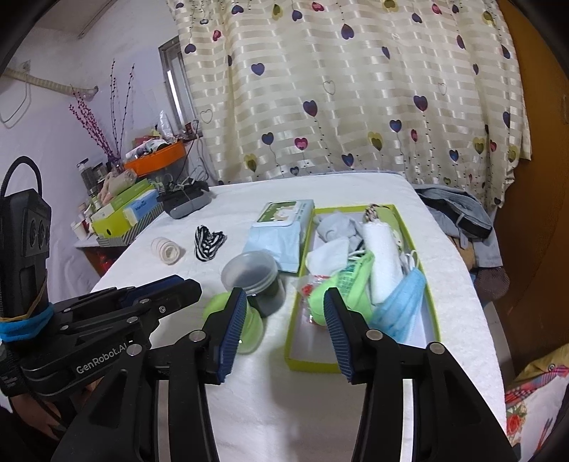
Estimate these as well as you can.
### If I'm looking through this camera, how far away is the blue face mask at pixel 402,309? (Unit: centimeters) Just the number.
18.1

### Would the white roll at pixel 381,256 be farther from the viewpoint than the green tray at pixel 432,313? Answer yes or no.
yes

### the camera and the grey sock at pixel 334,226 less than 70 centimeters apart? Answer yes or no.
yes

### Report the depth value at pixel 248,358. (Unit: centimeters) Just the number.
21.8

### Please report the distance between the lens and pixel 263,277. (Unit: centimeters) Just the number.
24.1

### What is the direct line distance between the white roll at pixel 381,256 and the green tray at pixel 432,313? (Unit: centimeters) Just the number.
9.0

